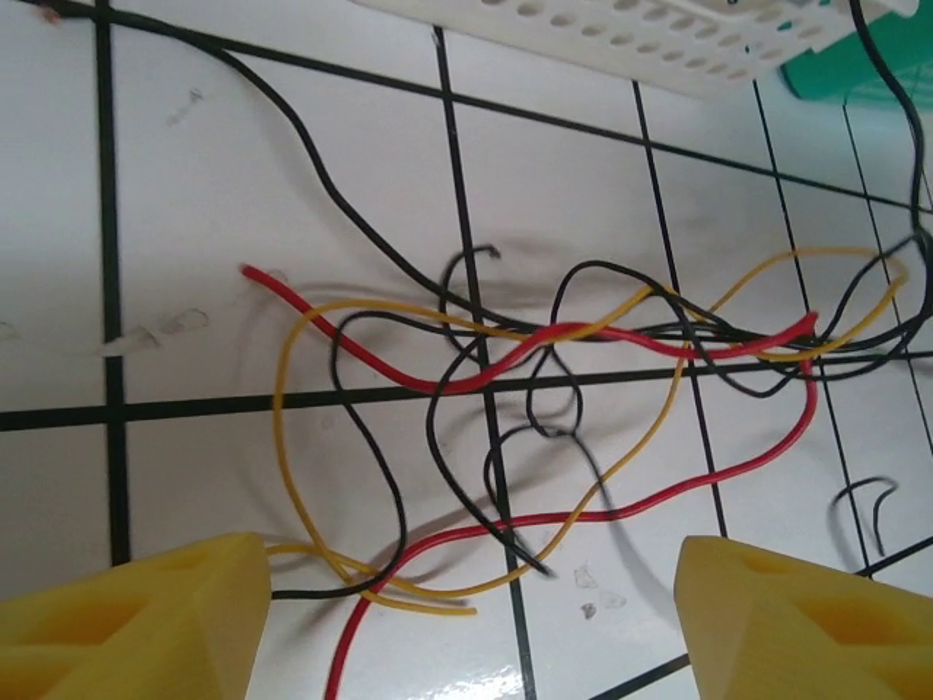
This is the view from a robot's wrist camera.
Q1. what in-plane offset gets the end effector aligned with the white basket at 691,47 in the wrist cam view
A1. Centering the claw on the white basket at 691,47 means moving it 3.4 inches right and 3.2 inches up.

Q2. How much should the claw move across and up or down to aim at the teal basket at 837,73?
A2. The alignment correction needed for the teal basket at 837,73 in the gripper's frame is 7.7 inches right and 2.8 inches up.

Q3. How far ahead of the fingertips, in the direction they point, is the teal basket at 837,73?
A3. The teal basket at 837,73 lies ahead of the gripper tips, along the gripper axis, by 10.5 inches.

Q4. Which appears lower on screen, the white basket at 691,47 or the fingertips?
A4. The fingertips are lower in the picture.

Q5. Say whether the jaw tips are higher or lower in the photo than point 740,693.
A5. In the photo, the jaw tips appear higher than point 740,693.

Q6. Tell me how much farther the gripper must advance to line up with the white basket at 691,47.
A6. Counting only the direction the gripper points, the white basket at 691,47 is ahead of the jaw tips by 7.3 inches.

